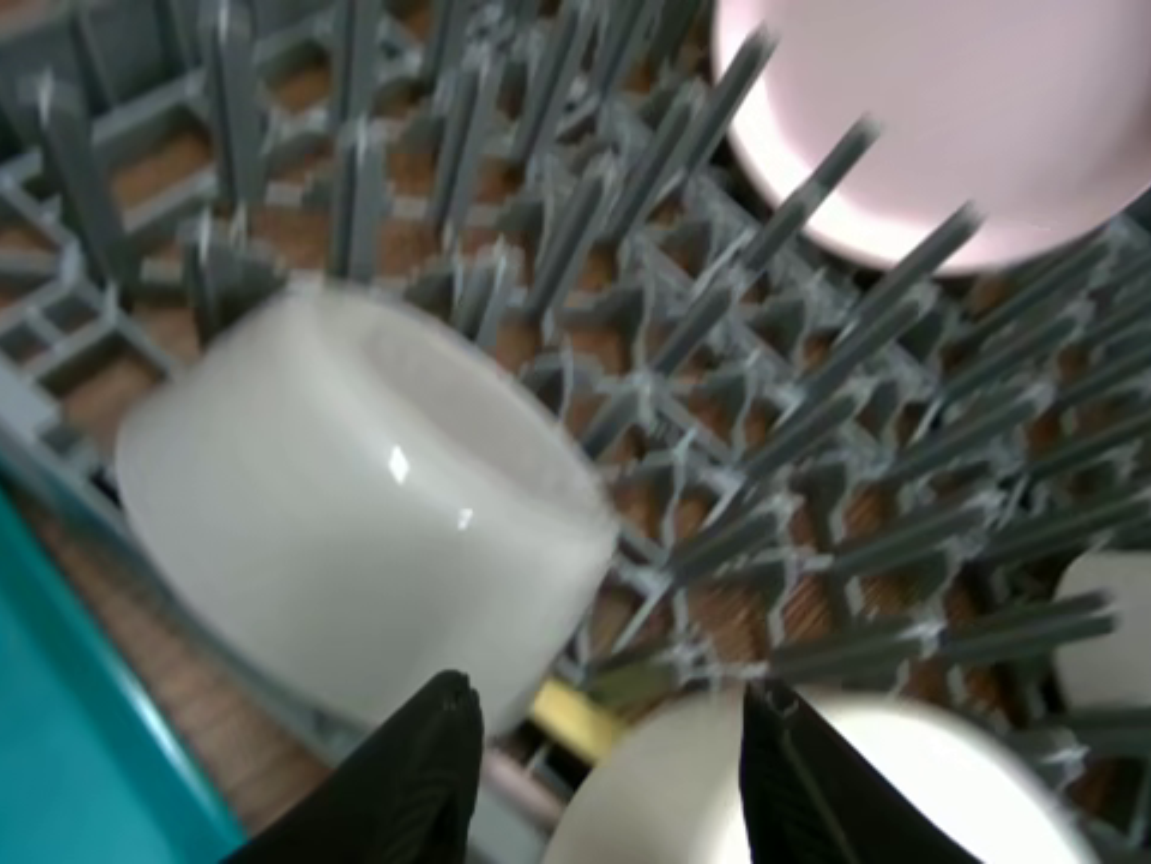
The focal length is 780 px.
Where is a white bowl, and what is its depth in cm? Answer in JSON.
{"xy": [375, 519], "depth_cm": 14.1}
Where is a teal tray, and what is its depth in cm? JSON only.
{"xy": [17, 759], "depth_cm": 21.1}
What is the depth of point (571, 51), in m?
0.337
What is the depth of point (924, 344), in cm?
36.4
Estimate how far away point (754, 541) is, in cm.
29.0
